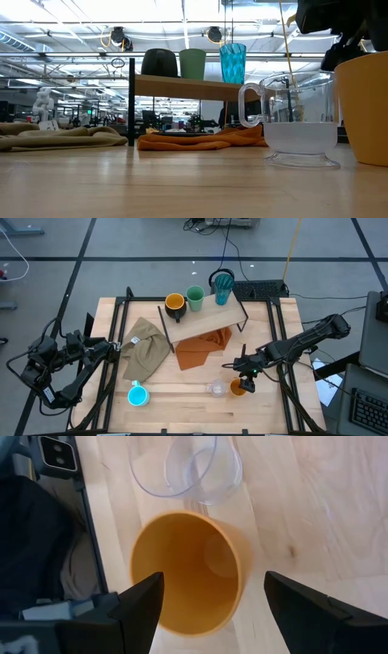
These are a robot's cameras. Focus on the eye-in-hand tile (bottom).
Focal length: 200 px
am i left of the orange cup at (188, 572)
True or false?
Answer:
False.
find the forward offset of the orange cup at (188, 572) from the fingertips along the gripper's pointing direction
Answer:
~6.9 centimeters.
